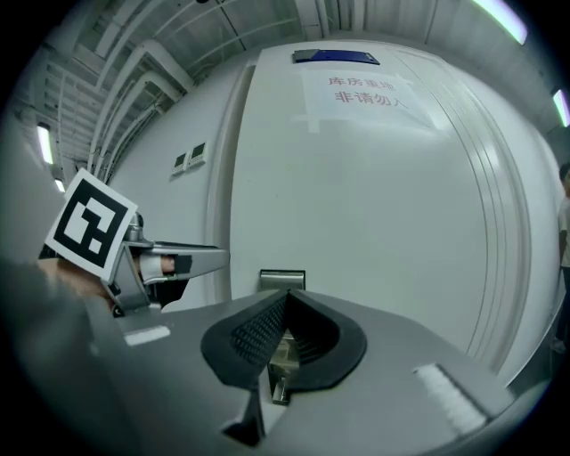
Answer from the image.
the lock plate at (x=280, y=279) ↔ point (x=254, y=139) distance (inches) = 10.3
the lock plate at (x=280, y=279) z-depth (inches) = 7.6
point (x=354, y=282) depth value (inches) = 6.9
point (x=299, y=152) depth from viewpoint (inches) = 8.4
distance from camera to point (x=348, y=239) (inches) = 7.3
